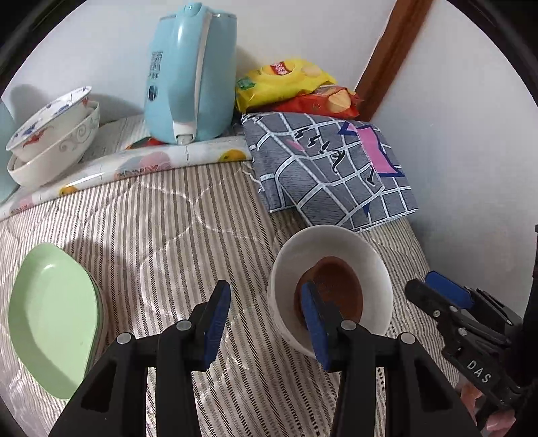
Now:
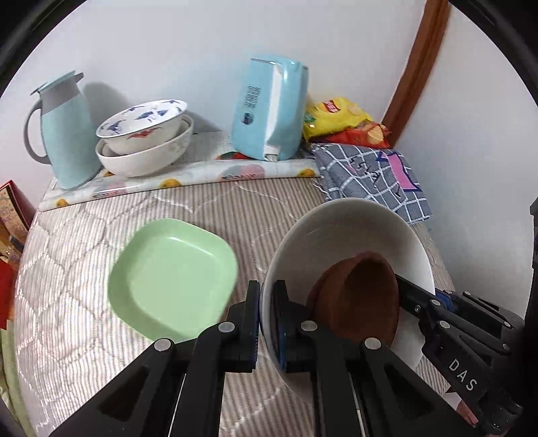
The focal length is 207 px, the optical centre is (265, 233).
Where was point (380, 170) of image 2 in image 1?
[344, 148]
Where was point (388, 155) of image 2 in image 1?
[358, 128]
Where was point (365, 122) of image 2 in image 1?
[327, 86]
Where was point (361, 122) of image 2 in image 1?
[320, 86]
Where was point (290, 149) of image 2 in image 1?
[213, 125]
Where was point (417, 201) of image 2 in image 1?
[398, 190]
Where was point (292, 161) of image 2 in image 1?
[212, 142]
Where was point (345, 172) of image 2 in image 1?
[282, 152]
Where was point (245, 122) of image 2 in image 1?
[151, 97]
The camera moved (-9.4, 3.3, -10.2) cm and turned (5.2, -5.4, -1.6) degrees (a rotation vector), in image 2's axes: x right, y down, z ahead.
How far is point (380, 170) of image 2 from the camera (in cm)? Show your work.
Same point in image 1: (344, 148)
Lens distortion: too large to triangulate
Depth: about 37.2 cm
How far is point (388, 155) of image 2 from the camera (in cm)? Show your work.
Same point in image 1: (358, 128)
Lens distortion: too large to triangulate
Depth: about 39.8 cm
